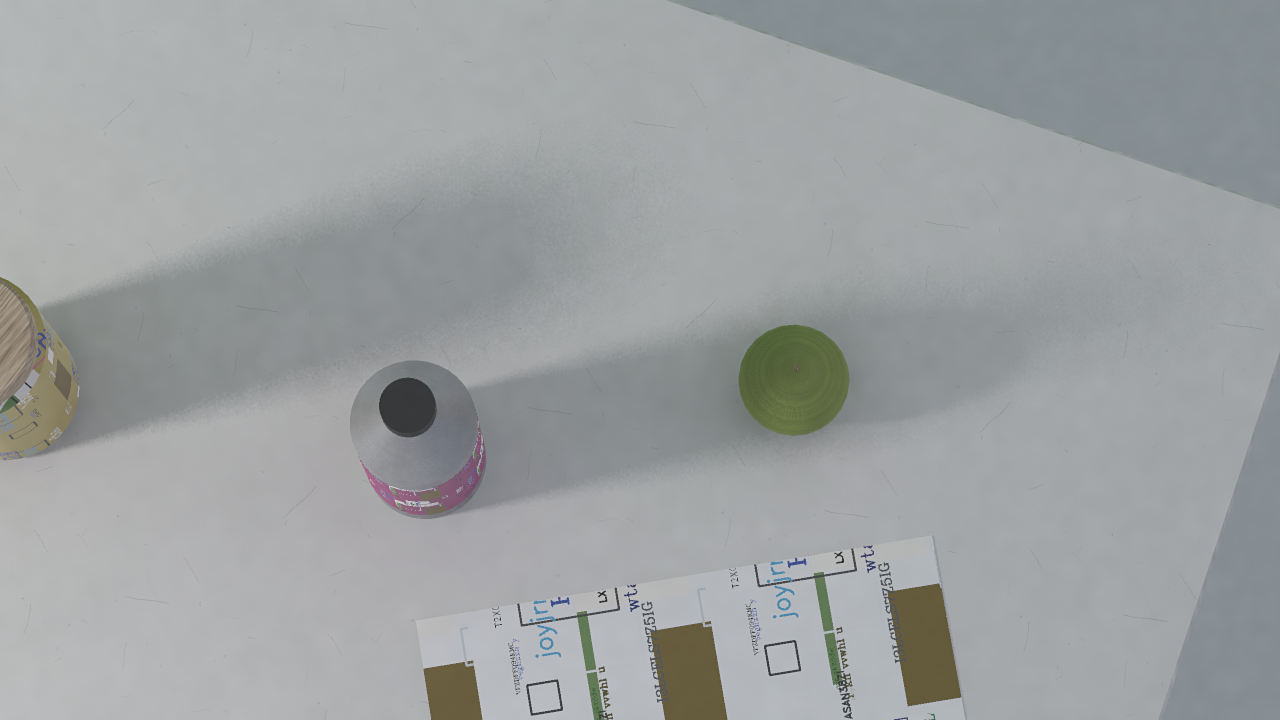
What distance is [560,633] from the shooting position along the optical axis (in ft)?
7.465

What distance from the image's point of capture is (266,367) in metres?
2.307

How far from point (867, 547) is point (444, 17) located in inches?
15.60

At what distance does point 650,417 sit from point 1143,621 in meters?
0.303

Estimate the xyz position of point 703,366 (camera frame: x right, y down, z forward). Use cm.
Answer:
(3.6, 0.4, 230.5)

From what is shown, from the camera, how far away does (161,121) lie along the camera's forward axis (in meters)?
2.335

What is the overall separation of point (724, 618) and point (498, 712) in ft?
0.454

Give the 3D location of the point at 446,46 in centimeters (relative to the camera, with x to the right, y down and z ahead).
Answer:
(-11.3, -18.3, 234.3)

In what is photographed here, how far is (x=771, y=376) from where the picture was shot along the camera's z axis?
2.247 m

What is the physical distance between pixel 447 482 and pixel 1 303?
259 mm

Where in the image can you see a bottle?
[418, 439]

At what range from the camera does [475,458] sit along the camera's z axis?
7.270 ft

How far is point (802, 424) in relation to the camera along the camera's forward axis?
2255 millimetres

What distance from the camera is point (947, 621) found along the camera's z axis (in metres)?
2.275

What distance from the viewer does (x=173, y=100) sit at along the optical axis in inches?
92.04
